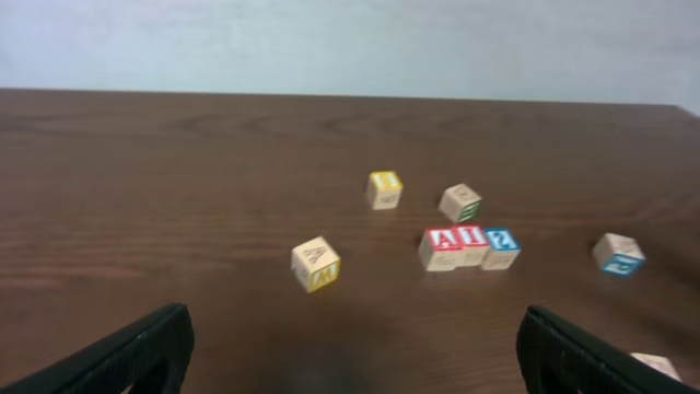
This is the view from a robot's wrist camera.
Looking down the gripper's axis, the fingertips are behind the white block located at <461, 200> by 28 centimetres.
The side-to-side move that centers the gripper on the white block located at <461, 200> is 12 centimetres to the right.
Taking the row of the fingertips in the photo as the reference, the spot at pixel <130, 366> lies below it.
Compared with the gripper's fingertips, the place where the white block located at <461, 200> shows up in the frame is higher.
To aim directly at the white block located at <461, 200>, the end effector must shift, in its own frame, down.
